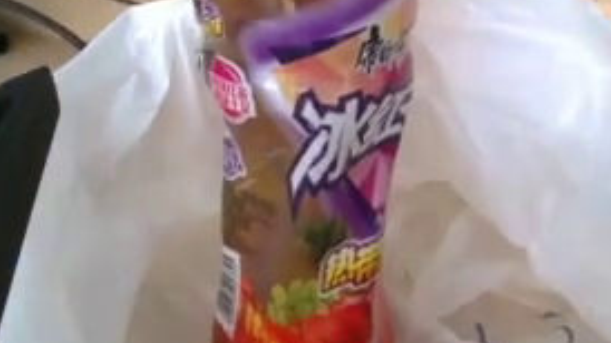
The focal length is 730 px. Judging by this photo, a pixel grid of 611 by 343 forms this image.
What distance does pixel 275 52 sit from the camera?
18.1 cm

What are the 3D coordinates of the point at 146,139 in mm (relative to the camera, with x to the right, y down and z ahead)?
(-58, -12, 263)

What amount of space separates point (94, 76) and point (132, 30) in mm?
23

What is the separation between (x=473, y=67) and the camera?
24.8 centimetres

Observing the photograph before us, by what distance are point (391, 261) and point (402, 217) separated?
0.020 metres

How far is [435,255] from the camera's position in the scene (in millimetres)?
306

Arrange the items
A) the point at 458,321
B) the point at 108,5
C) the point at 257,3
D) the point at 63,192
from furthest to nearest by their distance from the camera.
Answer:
the point at 108,5 > the point at 458,321 > the point at 63,192 > the point at 257,3

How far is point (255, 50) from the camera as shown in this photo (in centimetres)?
18.3

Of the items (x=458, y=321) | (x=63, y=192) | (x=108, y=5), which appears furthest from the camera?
(x=108, y=5)

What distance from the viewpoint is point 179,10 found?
25.6cm

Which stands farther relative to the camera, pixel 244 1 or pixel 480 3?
pixel 480 3

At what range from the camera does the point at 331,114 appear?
0.188 meters

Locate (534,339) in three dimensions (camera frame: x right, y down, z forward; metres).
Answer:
(0.086, 0.063, 0.281)

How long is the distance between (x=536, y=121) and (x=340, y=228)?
8.5 centimetres

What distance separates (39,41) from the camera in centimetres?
55.6

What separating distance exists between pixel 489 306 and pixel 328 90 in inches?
5.78

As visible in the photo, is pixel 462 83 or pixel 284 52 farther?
pixel 462 83

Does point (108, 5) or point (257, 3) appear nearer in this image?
point (257, 3)

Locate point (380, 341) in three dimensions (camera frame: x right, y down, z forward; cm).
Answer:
(2.5, 5.6, 24.7)

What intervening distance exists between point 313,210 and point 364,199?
0.054 ft

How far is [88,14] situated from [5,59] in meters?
0.073

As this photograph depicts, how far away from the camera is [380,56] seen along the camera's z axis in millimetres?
187

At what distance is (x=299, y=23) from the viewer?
176mm
